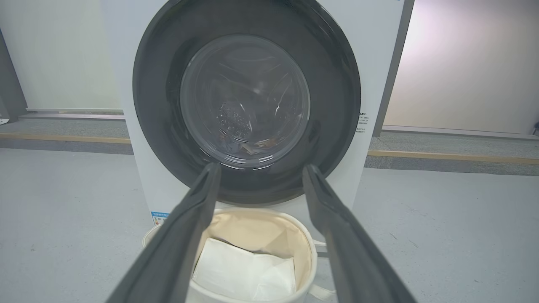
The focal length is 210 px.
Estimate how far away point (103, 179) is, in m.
1.06
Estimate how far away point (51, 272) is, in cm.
57.2
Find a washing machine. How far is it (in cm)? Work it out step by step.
Location: (251, 76)
Endpoints: (126, 120), (374, 120)
Apparent span = 374 - 126 = 248 px
Real span: about 59.5 cm
Distance = focal length * real span / apparent span = 210 * 59.5 / 248 = 50.4 cm
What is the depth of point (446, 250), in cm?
70.7
